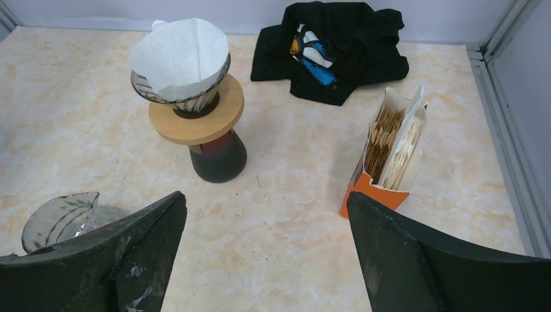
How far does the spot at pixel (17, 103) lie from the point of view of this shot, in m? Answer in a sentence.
The spot at pixel (17, 103) is at a depth of 0.583 meters.
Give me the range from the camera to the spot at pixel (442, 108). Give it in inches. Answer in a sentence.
From the lens, the spot at pixel (442, 108) is about 19.7 inches away.
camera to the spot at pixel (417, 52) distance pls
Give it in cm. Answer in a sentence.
The range from the camera to the spot at pixel (417, 52) is 58.3 centimeters.
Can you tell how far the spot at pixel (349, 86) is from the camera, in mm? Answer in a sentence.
Measured from the camera, the spot at pixel (349, 86) is 523 millimeters away.
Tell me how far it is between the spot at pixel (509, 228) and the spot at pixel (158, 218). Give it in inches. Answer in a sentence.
distance from the spot at pixel (509, 228) to the spot at pixel (158, 218) is roughly 18.3 inches
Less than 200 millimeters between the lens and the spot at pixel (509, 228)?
no
